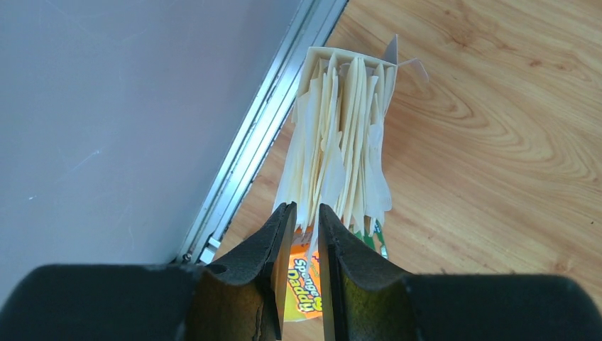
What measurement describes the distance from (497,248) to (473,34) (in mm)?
214

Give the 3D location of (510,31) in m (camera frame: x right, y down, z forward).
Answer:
(0.184, -0.128, 0.273)

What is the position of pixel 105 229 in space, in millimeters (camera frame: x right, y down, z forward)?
(-158, 44, 239)

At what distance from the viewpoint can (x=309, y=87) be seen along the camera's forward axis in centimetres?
20.2

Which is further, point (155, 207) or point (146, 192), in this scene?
point (155, 207)

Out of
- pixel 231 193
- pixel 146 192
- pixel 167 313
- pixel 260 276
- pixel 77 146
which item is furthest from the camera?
pixel 231 193

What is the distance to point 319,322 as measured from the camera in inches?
14.85

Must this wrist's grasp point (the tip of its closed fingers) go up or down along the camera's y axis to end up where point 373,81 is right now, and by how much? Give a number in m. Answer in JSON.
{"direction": "up", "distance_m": 0.075}

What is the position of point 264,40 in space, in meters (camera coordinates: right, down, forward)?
(-0.042, -0.134, 0.308)

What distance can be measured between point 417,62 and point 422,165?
0.10 meters

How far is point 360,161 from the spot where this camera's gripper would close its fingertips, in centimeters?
7.5

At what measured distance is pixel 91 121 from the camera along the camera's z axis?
16.6 centimetres

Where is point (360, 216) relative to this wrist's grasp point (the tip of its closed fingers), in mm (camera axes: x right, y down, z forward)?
(39, 13, 67)

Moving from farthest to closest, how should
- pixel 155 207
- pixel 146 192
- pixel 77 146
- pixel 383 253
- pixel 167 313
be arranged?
pixel 383 253 > pixel 155 207 > pixel 146 192 > pixel 77 146 > pixel 167 313

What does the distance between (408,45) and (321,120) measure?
0.521 ft

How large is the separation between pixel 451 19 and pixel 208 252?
0.38m

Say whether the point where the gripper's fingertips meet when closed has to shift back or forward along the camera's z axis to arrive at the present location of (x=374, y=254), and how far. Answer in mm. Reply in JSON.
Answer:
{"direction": "back", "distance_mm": 62}

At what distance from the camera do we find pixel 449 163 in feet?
1.01

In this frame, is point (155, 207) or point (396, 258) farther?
point (396, 258)

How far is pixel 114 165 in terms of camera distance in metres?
0.21

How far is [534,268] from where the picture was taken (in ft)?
1.03

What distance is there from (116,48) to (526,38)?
321mm

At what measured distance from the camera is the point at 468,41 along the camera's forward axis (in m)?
0.28

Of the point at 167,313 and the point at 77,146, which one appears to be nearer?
the point at 167,313

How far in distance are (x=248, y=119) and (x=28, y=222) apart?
0.25m

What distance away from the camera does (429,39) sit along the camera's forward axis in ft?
0.94

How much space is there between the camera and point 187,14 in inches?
7.29
